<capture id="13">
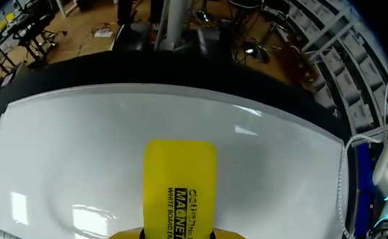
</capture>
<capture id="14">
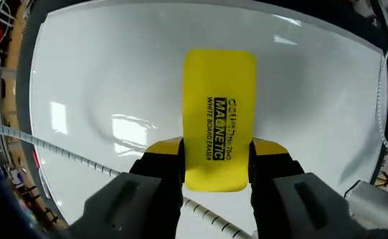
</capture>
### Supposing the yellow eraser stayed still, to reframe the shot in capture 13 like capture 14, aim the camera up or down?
down

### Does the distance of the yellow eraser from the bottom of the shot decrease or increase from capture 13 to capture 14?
increase

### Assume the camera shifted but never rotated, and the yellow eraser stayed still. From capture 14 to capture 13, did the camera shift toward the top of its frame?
yes

